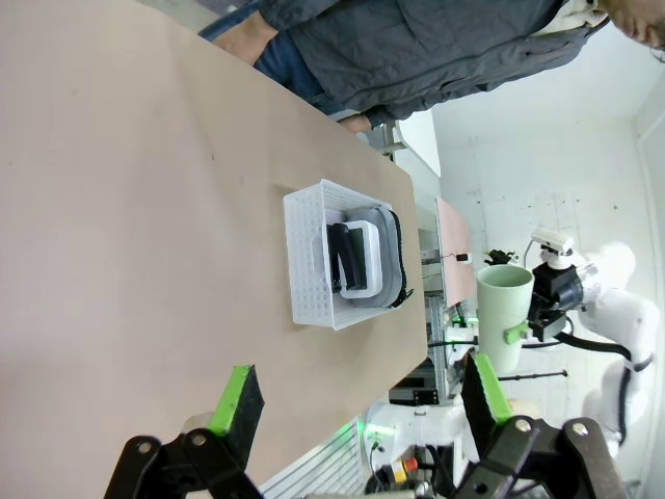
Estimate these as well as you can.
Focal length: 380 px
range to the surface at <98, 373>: 0.279 m
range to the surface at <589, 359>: 2.629 m
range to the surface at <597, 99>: 2.285 m
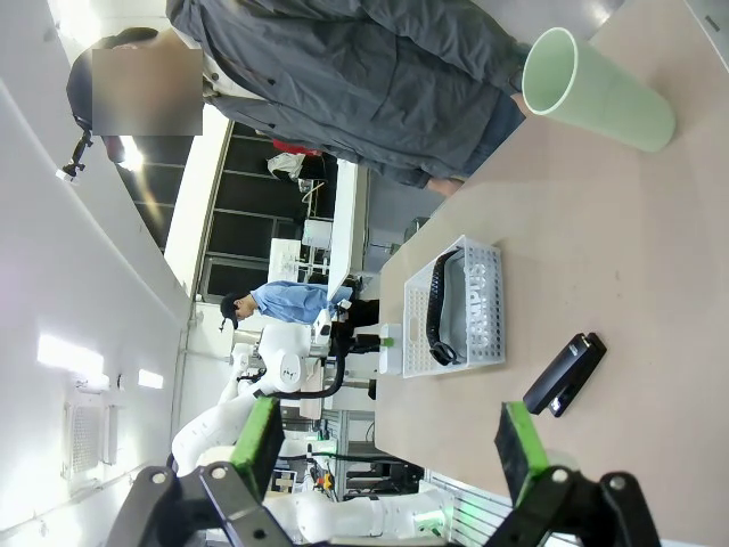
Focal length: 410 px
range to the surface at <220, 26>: 0.591 m
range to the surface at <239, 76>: 0.685 m
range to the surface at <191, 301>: 6.065 m
